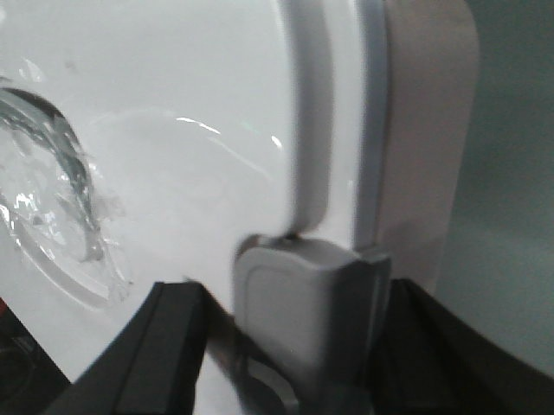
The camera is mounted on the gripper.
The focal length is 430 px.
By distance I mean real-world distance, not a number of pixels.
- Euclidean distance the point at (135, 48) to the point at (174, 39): 14 millimeters
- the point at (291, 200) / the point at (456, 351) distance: 40 millimeters
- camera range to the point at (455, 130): 90 millimeters
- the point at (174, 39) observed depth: 89 millimeters
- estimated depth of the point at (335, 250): 82 millimeters
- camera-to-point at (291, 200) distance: 82 millimeters
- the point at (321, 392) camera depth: 90 millimeters
